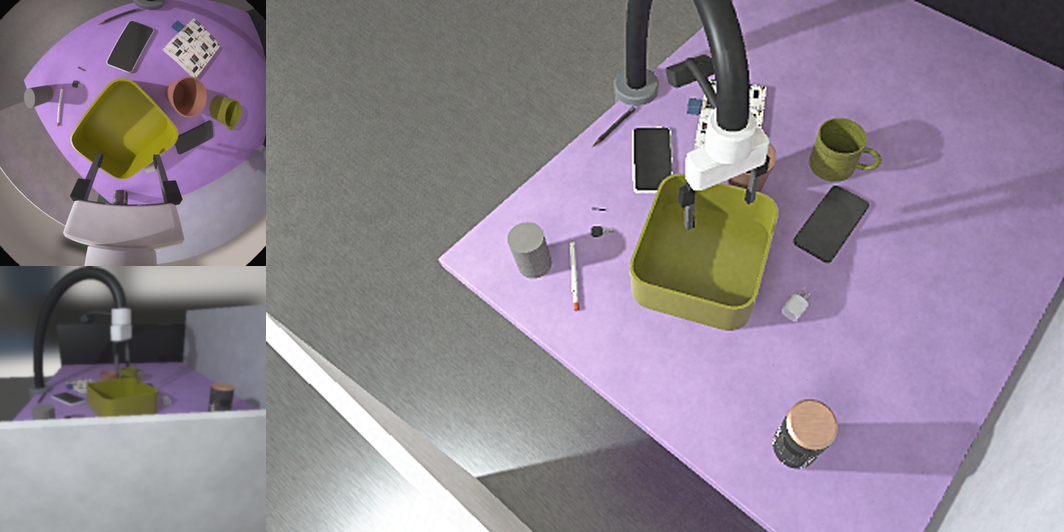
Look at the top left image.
distance, fingertips to the bin @ (123, 130) (mm): 134
the cylinder @ (38, 96) vertical alignment error from the tool axis, hand camera (mm): up: 127
the key @ (77, 84) up/down offset (gripper frame) (mm): up: 138
end effector tip to the plug @ (150, 167) distance (mm): 187
the key @ (77, 84) offset left or right of the jaws (mm): left: 149
lateral correction for the cylinder @ (38, 96): left
sideways and up-down end effector shift to the cup @ (187, 96) (mm): right: 155; up: 104
end effector approach distance the pen @ (60, 106) (mm): 128
